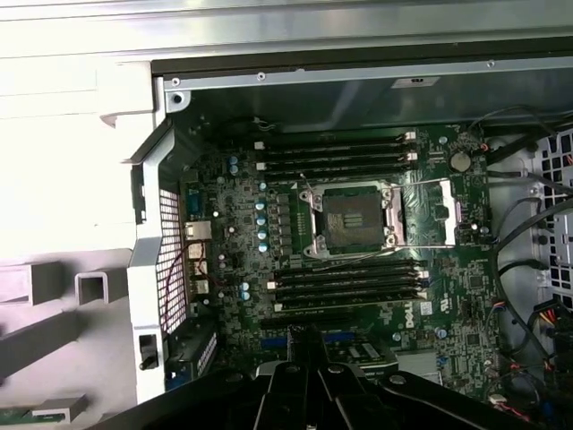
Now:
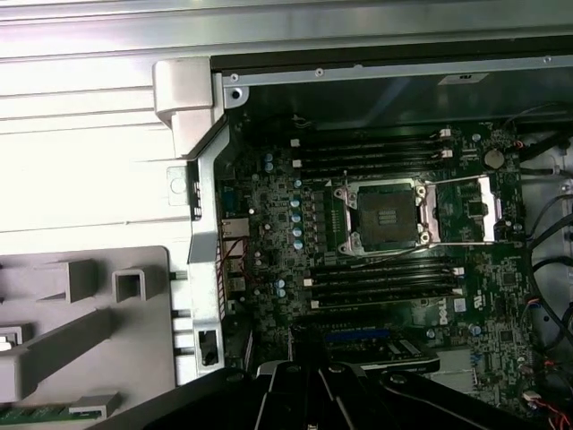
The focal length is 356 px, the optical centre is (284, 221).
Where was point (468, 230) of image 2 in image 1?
[435, 233]
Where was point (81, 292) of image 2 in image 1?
[46, 294]
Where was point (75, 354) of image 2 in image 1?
[34, 357]
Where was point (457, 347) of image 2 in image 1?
[423, 350]
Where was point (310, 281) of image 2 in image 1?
[273, 284]
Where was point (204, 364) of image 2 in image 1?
[141, 368]
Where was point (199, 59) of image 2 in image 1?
[140, 63]
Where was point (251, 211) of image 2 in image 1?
[215, 214]
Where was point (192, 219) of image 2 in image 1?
[138, 222]
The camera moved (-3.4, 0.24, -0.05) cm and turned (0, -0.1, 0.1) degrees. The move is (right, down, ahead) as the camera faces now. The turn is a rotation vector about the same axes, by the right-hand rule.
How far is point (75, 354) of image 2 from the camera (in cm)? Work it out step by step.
Same point in image 1: (34, 357)
Lens distortion: small
With the camera's turn undone = (34, 357) rotated by (0, 0.1, -0.1) degrees = (35, 357)
Parallax in x = 35 - 75 = -40 px
Pixels from centre = 35 - 284 = -249 px
Depth = (focal length * move right - pixels from centre * move ahead) / parallax = (356 * (-3.4) - (-249) * (-0.05)) / (-40) = (-1210.4 - 12.45) / (-40) = -1222.85 / (-40) = 30.6 cm
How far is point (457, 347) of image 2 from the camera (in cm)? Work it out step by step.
Same point in image 1: (423, 350)
Lens distortion: small
With the camera's turn undone = (423, 350) rotated by (0, 0.1, -0.1) degrees = (424, 350)
Parallax in x = 424 - 457 = -33 px
Pixels from centre = 424 - 284 = 140 px
Depth = (focal length * move right - pixels from centre * move ahead) / parallax = (356 * (-3.4) - 140 * (-0.05)) / (-33) = (-1210.4 - (-7)) / (-33) = -1203.4 / (-33) = 36.5 cm
